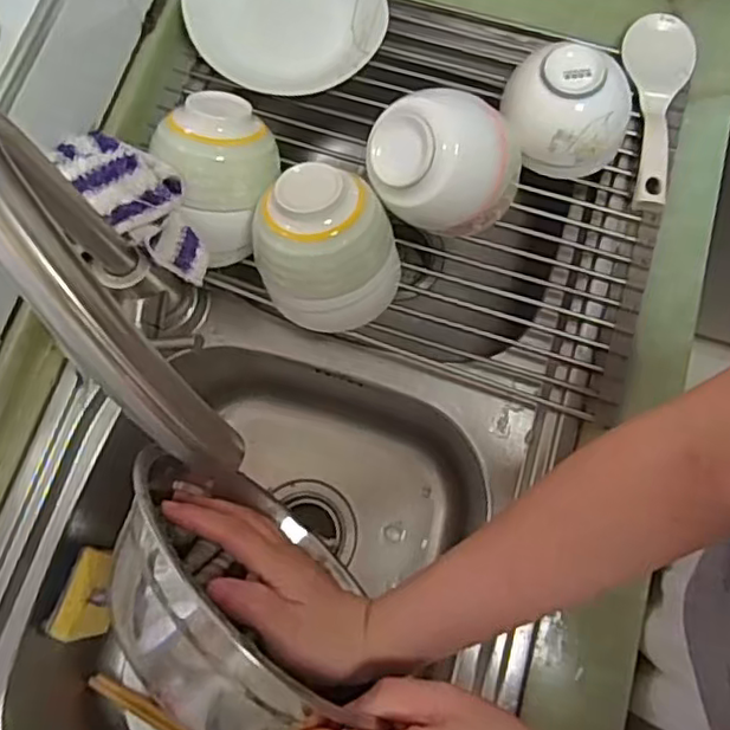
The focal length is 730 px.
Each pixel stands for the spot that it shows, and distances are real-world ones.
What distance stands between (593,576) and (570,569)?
1.2 cm

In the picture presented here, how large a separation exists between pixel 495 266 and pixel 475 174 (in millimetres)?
99

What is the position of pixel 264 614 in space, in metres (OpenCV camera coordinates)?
(-0.050, 0.124, 0.387)

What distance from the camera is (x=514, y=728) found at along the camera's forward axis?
1.199ft

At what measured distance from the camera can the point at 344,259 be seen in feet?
1.788

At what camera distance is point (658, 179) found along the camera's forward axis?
610 millimetres

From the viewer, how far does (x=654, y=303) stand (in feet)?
2.018

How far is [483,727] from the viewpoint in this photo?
36.0 cm

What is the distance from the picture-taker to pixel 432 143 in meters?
0.523

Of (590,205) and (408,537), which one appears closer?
(590,205)

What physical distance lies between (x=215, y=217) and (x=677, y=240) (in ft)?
1.313

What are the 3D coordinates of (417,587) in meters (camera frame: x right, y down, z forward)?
(0.030, 0.120, 0.416)

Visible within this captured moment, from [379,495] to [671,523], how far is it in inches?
17.96

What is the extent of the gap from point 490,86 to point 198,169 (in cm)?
30.0

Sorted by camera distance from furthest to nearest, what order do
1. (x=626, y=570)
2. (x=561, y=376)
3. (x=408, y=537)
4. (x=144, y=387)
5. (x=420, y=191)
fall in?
(x=408, y=537) → (x=561, y=376) → (x=420, y=191) → (x=626, y=570) → (x=144, y=387)

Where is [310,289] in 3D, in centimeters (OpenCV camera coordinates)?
(-4.1, -6.1, 55.8)

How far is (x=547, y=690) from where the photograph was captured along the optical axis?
57.6cm

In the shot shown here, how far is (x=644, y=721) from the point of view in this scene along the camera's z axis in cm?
59.2

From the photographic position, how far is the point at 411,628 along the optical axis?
40.8 centimetres

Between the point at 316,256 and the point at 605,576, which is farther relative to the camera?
the point at 316,256

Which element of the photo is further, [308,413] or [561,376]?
[308,413]

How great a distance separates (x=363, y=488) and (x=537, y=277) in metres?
0.318

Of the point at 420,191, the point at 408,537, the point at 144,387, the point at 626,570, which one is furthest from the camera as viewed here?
the point at 408,537
